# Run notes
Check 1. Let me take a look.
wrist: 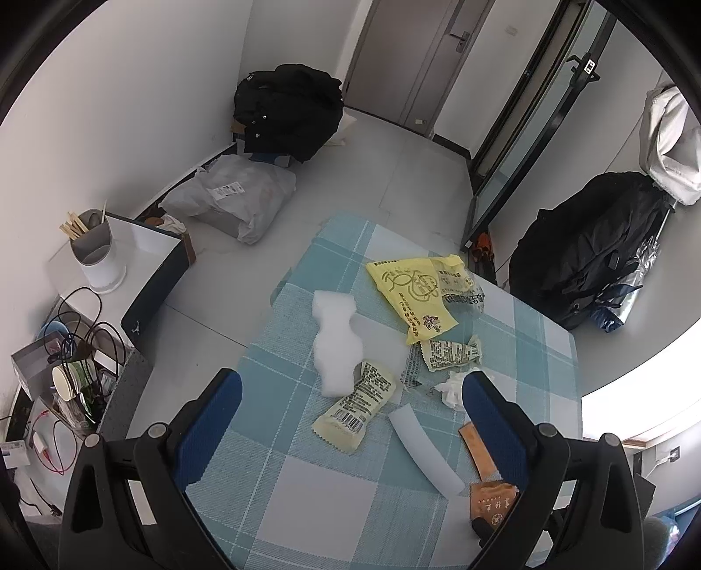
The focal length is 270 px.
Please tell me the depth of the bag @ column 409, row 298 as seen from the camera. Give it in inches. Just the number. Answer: 10.3
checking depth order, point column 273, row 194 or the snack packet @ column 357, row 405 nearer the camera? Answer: snack packet @ column 357, row 405
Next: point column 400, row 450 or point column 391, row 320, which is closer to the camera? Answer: point column 400, row 450
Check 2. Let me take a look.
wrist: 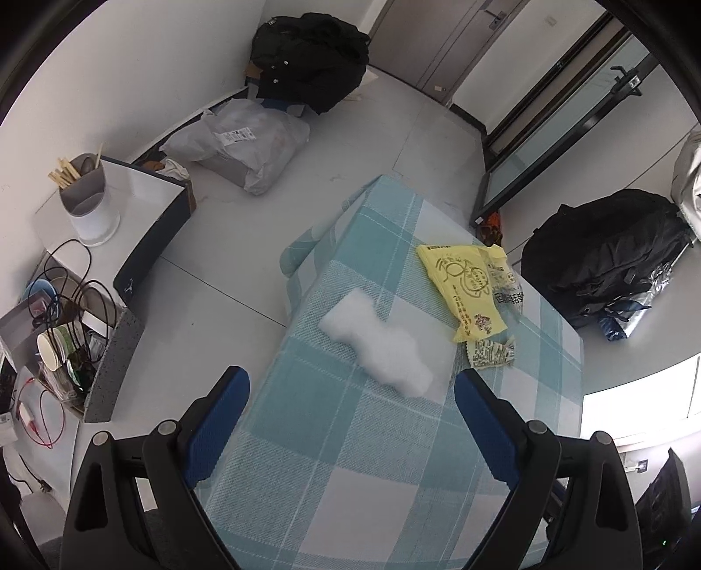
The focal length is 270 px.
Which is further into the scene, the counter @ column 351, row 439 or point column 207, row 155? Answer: point column 207, row 155
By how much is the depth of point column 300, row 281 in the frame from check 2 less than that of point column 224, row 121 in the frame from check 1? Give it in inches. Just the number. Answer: 15.4
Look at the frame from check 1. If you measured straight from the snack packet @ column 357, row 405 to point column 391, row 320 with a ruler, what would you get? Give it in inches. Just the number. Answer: 3.7
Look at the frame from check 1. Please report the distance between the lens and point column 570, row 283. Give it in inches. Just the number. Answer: 16.2
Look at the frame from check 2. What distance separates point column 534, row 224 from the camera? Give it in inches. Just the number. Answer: 31.1
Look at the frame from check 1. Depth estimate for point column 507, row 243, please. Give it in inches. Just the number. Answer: 36.9
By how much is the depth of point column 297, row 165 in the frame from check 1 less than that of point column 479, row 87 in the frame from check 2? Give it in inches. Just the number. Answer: 13.7
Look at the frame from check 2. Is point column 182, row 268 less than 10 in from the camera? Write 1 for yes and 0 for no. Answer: 0
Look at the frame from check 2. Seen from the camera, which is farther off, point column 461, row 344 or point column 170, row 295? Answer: point column 170, row 295
